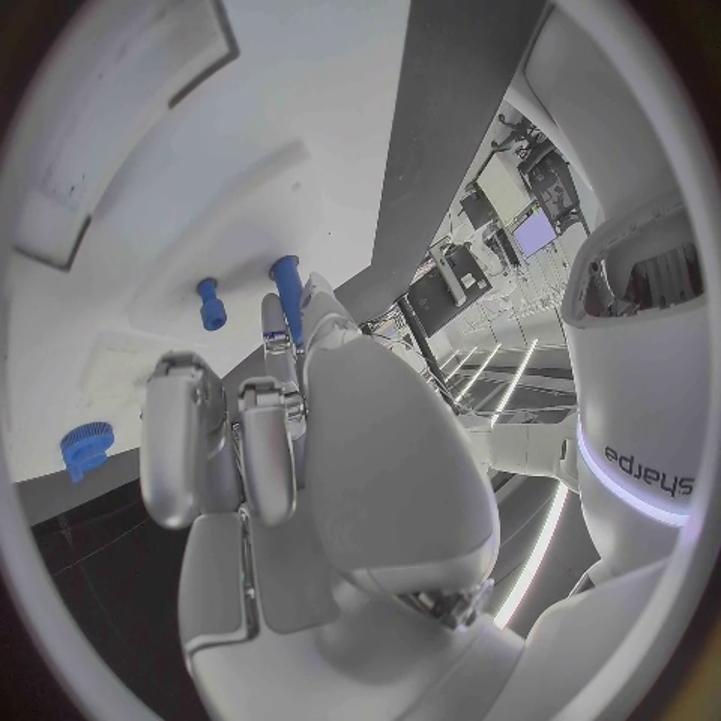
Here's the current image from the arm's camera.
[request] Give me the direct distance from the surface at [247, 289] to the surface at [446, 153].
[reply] The estimated distance from the surface at [446, 153] to the surface at [247, 289] is 0.180 metres.
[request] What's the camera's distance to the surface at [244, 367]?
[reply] The image puts the surface at [244, 367] at a depth of 0.256 metres.
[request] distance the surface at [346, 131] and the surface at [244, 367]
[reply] The vector from the surface at [346, 131] to the surface at [244, 367] has a length of 0.253 metres.
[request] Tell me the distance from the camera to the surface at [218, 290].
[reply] Seen from the camera, the surface at [218, 290] lies at a depth of 0.104 metres.
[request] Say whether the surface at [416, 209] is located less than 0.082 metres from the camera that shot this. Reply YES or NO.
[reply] NO
